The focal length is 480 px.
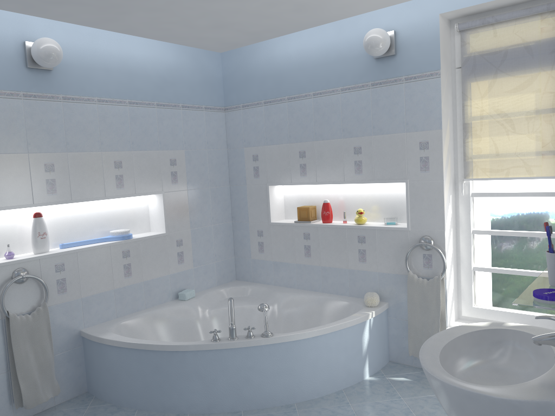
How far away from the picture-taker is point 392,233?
3446mm

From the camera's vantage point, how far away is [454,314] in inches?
132

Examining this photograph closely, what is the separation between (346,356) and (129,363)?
1396 mm

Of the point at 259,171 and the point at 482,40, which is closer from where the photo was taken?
the point at 482,40

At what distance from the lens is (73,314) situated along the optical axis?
327 cm

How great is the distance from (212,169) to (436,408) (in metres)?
2.57

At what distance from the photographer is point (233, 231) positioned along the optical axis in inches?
175

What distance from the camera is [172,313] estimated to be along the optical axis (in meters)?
3.75

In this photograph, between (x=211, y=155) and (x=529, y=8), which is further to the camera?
(x=211, y=155)

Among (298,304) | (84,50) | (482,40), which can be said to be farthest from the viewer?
(298,304)

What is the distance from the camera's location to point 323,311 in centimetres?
375

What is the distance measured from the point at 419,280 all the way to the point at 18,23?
3072 millimetres

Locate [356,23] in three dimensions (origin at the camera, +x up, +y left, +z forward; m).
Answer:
(1.32, -0.57, 3.45)

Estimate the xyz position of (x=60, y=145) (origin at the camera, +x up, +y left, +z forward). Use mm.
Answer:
(412, 1440, 3189)

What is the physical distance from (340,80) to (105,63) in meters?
1.70

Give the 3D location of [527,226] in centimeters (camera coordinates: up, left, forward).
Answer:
(-12, -160, 307)

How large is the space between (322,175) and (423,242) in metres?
0.94

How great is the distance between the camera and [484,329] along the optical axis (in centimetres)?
181

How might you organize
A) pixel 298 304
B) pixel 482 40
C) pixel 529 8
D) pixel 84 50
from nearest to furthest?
1. pixel 529 8
2. pixel 482 40
3. pixel 84 50
4. pixel 298 304

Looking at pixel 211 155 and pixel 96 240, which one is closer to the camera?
pixel 96 240

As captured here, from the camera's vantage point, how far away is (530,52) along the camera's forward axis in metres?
2.92

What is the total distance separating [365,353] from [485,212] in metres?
1.25

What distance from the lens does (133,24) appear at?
2.91m
